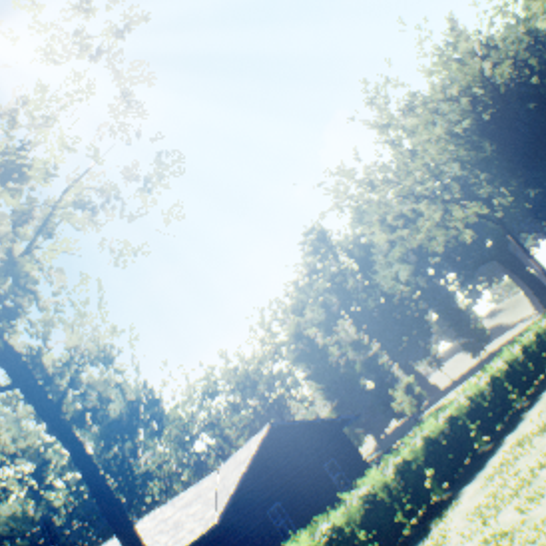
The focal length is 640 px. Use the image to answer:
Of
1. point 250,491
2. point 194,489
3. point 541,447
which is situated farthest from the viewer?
point 194,489

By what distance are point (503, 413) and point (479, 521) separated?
16078mm

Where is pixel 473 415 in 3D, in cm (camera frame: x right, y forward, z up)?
(953, 3523, -647)

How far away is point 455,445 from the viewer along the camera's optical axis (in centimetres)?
3262

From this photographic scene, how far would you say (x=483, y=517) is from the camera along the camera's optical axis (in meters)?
22.0

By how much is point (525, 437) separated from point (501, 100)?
21867 millimetres

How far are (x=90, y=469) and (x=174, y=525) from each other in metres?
14.3

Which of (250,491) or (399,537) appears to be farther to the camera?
(250,491)

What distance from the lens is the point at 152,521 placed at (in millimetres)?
34347

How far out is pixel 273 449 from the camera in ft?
119

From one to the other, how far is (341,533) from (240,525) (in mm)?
8051

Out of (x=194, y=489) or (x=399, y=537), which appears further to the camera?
(x=194, y=489)

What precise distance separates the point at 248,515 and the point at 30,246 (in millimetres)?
19240

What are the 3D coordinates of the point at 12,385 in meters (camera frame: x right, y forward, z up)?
(-8.08, 19.67, -3.27)

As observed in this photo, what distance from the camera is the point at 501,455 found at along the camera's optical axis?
2933cm

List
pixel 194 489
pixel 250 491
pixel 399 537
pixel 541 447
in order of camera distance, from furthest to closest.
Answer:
pixel 194 489
pixel 250 491
pixel 399 537
pixel 541 447

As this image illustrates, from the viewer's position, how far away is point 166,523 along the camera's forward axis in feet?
109

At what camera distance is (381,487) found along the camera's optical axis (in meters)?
28.5

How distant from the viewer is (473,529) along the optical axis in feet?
71.6

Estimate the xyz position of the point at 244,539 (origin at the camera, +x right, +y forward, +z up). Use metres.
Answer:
(-1.70, 32.22, -11.64)

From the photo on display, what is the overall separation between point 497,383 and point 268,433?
12729 millimetres

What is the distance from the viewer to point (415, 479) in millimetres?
29997

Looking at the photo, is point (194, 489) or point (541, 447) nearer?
point (541, 447)
